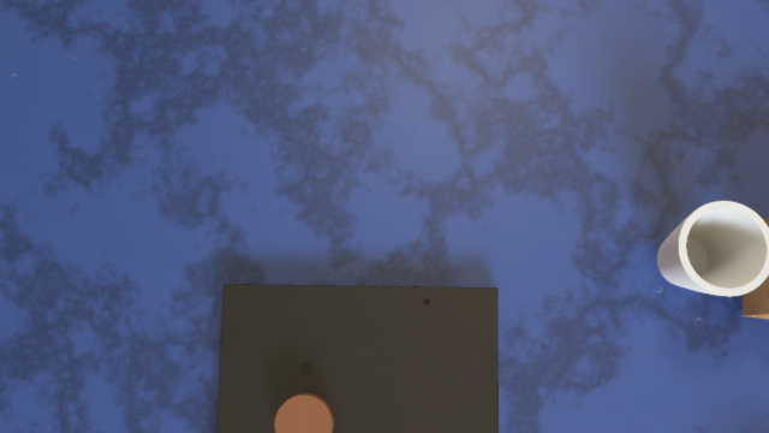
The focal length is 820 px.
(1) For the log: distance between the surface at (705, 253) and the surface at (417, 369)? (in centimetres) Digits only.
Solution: 21.3
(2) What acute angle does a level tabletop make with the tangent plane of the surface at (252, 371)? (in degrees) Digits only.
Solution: 0
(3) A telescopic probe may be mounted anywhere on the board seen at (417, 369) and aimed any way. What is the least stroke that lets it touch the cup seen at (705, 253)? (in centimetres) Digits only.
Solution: 11.0
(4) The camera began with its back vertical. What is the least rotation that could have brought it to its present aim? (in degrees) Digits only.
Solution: 81
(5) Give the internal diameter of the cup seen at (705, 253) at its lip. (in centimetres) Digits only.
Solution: 4.9
